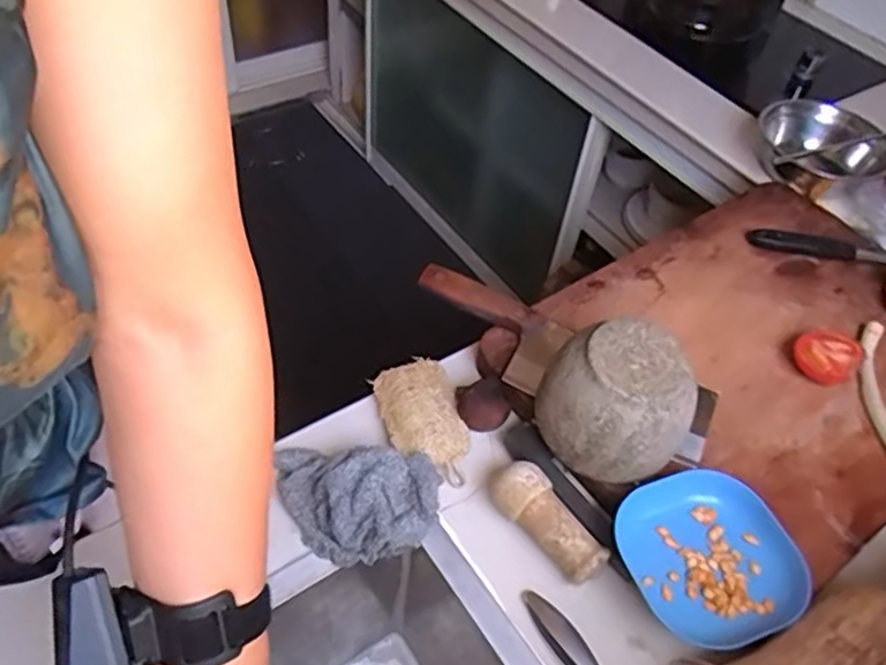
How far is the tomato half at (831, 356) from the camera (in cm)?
68.5
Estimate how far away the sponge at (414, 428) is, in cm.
64.5
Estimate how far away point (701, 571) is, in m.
0.535
